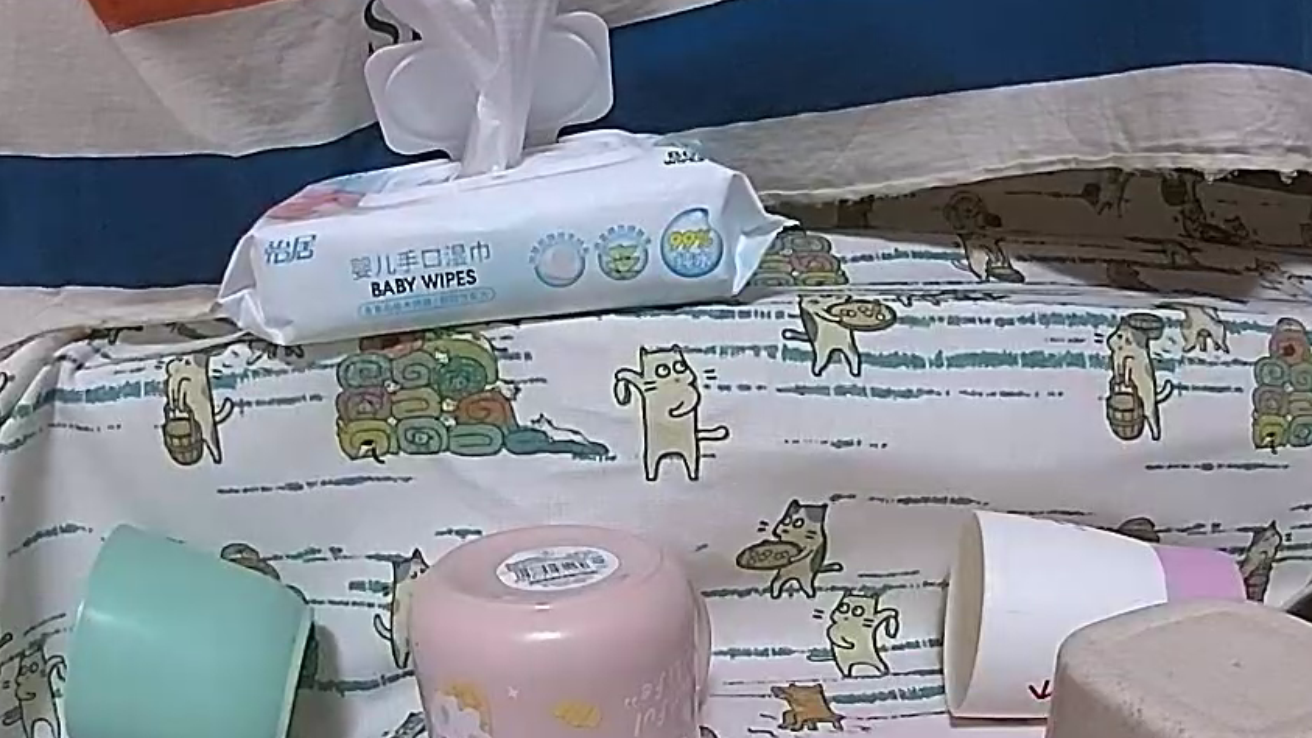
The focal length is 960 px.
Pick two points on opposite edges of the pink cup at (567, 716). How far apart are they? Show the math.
Real size ~ 7.6 cm
Opposite edges: (425, 716), (698, 716)
Size in the image = 698 - 425 = 273 px
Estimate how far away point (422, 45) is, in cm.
33.7
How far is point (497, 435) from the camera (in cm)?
36.4
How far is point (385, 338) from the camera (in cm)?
35.0
